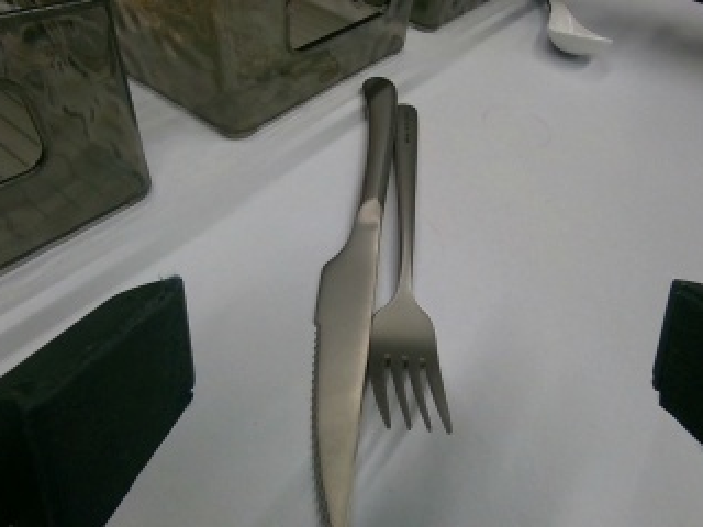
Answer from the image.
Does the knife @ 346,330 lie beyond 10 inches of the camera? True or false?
False
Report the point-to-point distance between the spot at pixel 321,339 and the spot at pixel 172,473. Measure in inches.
Around 2.3 inches
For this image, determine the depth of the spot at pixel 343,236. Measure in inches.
Around 7.8 inches
